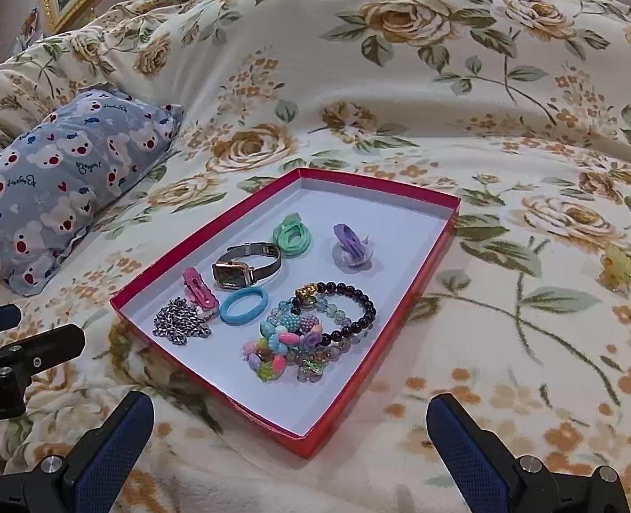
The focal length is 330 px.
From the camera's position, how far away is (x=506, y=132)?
47.9cm

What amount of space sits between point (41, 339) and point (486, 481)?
0.192 metres

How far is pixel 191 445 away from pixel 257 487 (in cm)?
5.7

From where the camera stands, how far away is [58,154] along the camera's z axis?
46.6 cm

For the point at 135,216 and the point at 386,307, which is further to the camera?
the point at 135,216

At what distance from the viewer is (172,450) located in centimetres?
14.7

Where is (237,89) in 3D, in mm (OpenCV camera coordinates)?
(-151, -349, 601)

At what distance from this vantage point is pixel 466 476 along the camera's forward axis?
2.84 inches

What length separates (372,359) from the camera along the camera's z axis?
184mm

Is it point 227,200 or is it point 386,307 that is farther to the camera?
point 227,200

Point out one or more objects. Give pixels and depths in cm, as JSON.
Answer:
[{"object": "watch", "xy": [240, 266], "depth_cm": 26.6}, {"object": "red tray", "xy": [388, 221], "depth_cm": 34.1}]

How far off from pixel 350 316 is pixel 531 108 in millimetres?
507

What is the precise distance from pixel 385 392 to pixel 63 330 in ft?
0.613

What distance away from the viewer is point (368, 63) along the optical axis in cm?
51.5

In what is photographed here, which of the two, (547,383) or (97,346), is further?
(97,346)

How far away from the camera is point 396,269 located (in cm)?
27.6

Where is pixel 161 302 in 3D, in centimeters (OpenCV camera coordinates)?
(-14.0, 4.0, 27.5)

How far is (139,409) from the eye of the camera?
88 millimetres
